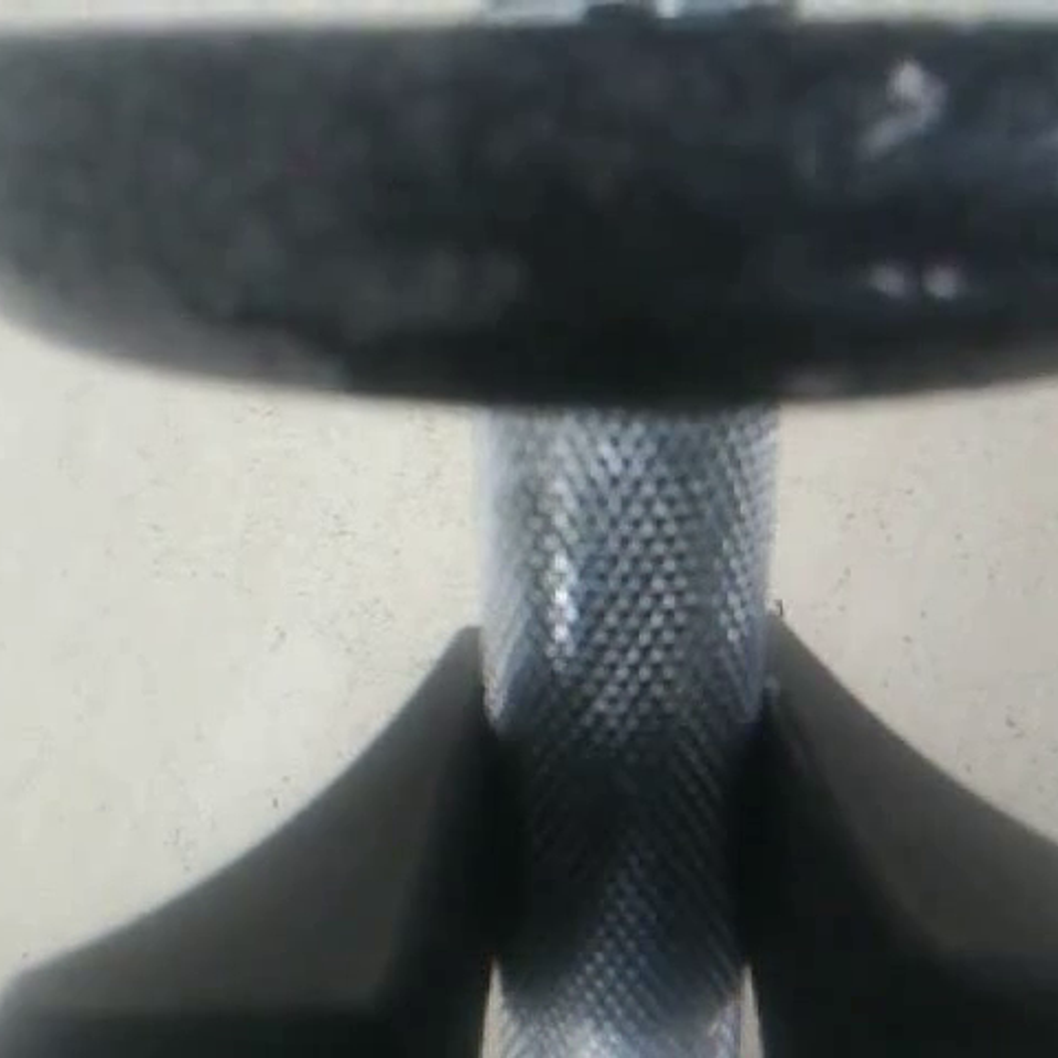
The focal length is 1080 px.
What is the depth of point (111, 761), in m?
0.272
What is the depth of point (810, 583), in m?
0.209
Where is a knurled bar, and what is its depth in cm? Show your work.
Position in the image: (627, 618)
Edge pixels: (493, 730), (750, 734)
Size in pixels = √((750 − 493)² + (734 − 730)²) = 257 px
Physical size ≈ 2.3 cm
Distance = focal length × physical size / size in pixels = 1080 × 2.3 / 257 = 9.7 cm
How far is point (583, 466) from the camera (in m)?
0.088
